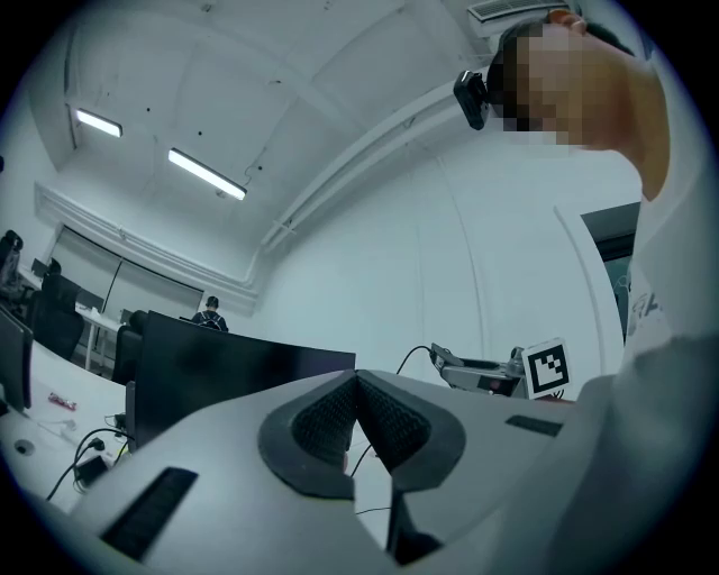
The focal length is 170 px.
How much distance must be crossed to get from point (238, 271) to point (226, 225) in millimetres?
931

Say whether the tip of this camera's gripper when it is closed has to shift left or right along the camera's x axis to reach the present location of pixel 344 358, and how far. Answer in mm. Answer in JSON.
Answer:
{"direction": "left", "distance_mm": 55}

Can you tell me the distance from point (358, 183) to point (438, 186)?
4.061 ft

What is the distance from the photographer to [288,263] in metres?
2.745

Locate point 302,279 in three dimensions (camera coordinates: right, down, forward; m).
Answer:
(-0.701, -0.112, 2.101)

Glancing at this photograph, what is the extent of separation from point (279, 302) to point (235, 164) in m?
2.235

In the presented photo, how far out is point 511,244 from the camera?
0.645m

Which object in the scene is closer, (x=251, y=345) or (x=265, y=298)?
(x=251, y=345)

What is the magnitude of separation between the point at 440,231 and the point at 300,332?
158.2 centimetres

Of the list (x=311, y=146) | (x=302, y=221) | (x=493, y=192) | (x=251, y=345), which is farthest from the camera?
(x=302, y=221)

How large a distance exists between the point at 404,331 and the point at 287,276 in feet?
7.152

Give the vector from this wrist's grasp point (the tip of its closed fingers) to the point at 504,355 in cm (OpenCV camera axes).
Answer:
(59.7, 22.5, 43.1)

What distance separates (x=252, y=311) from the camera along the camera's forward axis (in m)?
3.102

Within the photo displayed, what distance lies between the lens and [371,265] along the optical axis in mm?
1307

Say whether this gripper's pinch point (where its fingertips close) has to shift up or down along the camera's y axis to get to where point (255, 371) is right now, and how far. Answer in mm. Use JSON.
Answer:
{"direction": "down", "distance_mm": 151}

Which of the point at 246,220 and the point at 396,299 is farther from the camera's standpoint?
the point at 246,220

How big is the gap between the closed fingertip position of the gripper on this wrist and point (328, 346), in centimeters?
132.9

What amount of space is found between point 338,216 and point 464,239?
5.199ft

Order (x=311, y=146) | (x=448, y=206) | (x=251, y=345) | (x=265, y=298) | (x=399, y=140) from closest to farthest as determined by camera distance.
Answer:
(x=251, y=345) < (x=448, y=206) < (x=399, y=140) < (x=311, y=146) < (x=265, y=298)

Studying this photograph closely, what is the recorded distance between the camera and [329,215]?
2251 mm

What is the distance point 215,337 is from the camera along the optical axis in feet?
1.000

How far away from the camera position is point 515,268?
60.9 cm

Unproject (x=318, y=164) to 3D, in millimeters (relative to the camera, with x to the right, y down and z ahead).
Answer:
(-531, -1673, 1969)

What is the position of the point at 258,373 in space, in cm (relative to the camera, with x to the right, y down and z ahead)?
(-24.3, 21.2, 35.8)

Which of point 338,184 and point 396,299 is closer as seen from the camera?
point 396,299

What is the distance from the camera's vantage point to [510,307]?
1.916 ft

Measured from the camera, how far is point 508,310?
588 millimetres
